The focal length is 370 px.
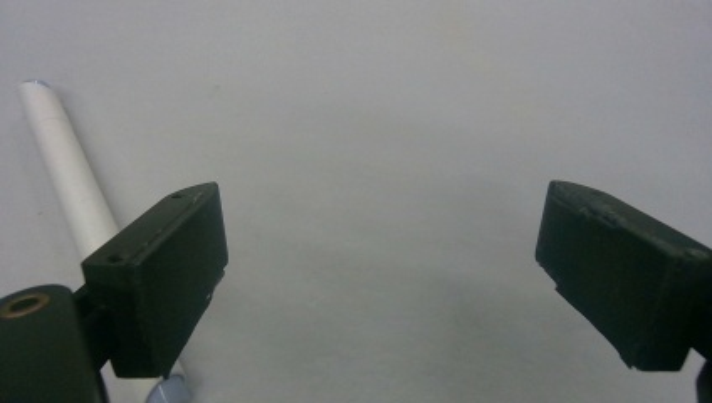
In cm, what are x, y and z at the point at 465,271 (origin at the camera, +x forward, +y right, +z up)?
(12.5, 3.8, -2.4)

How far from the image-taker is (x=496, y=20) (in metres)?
0.191

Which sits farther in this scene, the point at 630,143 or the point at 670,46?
the point at 670,46

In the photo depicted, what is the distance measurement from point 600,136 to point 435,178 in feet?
0.251

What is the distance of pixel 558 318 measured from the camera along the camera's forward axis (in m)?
0.118

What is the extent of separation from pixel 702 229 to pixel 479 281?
8.8 cm

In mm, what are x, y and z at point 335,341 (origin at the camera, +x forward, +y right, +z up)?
(113, -6, -43)

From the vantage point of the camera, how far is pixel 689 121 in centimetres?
16.0

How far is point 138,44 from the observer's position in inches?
6.95

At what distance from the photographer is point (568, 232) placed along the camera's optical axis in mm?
81

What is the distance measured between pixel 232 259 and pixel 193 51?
11.1cm

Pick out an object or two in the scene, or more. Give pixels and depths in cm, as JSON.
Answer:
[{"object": "stick", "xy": [68, 180], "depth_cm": 12.8}]

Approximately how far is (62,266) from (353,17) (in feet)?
0.549

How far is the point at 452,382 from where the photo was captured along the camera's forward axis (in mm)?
108

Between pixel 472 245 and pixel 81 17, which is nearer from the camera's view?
pixel 472 245

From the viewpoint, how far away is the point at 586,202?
0.077m

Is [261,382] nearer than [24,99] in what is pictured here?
Yes

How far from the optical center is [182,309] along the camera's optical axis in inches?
2.86
